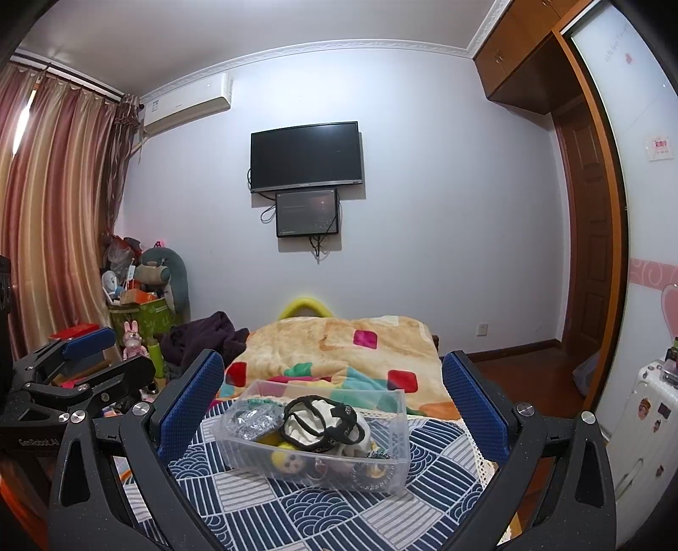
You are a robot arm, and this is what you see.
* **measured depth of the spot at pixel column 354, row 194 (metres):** 1.6
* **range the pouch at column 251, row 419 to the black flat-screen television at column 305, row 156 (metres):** 1.6
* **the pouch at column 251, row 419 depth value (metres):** 0.3
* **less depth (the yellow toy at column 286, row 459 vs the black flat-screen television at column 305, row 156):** yellow toy
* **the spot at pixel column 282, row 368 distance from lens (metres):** 0.8
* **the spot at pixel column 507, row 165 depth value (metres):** 1.5
